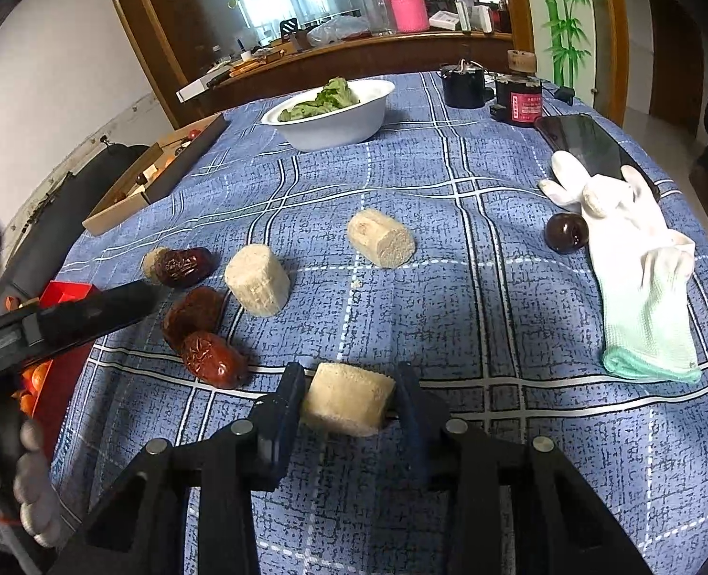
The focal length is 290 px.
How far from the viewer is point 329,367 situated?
0.346 ft

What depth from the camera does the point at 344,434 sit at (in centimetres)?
11.3

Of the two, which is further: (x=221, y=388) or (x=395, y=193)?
(x=395, y=193)

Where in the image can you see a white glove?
(637, 277)

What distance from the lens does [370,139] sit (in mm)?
277

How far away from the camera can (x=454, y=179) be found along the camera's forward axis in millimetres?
203

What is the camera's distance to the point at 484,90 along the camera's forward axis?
0.942ft

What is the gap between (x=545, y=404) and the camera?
9.6 cm

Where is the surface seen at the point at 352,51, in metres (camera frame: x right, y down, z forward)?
(0.000, -0.580, 0.549)

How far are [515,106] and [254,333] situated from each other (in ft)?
1.08

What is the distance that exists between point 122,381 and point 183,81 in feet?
4.11

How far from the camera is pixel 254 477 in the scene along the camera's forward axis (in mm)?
63

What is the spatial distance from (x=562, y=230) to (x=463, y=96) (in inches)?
10.29

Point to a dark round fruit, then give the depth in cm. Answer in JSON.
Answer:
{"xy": [565, 232], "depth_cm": 13.0}

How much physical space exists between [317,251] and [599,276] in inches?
6.84

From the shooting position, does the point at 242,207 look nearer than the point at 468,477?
No

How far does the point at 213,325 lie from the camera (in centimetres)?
16.3

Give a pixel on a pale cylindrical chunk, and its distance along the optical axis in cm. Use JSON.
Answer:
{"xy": [348, 399], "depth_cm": 9.8}

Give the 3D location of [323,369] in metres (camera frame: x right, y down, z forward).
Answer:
(-0.011, 0.030, 0.106)

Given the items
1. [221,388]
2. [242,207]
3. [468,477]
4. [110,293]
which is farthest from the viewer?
[242,207]
